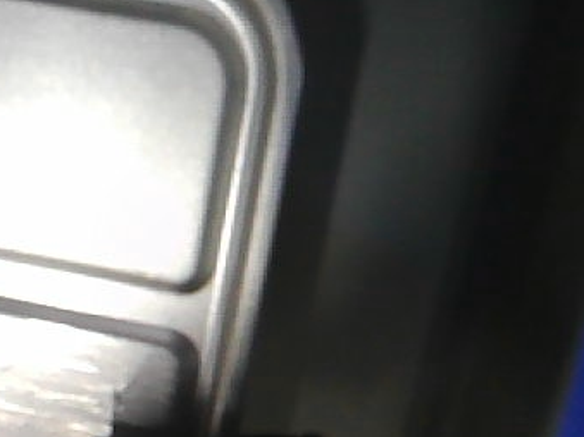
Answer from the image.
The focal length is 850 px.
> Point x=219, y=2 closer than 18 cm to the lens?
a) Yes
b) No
a
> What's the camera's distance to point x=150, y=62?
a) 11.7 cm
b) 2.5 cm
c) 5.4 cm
a
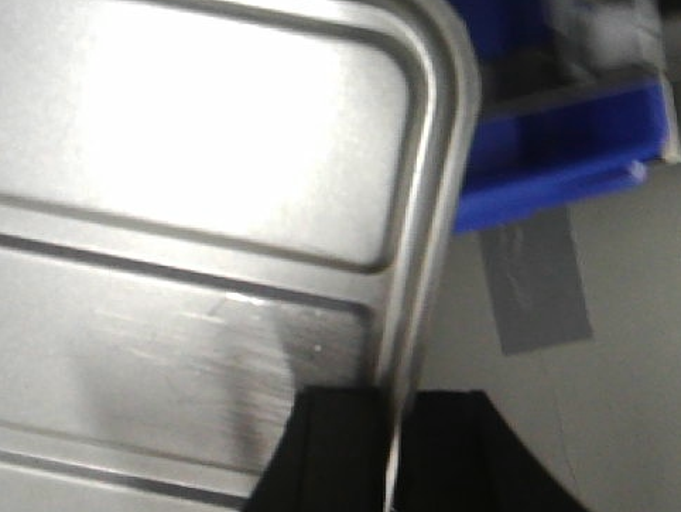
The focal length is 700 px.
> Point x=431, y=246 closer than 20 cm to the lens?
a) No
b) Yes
b
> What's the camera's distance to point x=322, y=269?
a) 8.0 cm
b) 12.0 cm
b
